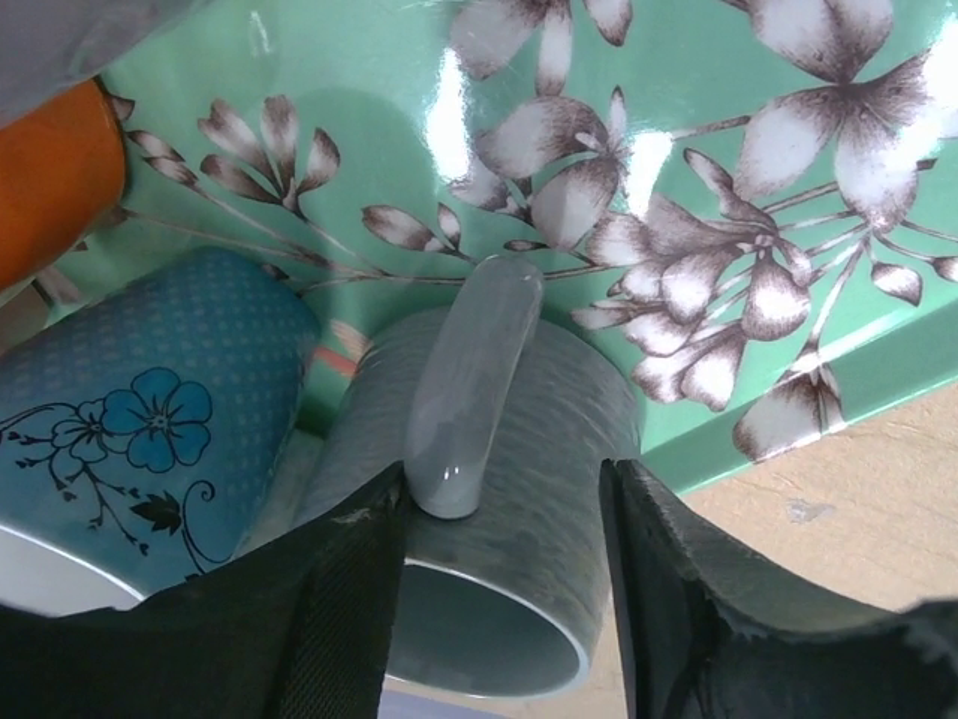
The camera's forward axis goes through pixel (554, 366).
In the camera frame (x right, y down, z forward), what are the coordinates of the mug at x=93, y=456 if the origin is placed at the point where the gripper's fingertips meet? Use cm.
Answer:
(-9.4, -0.5, -0.8)
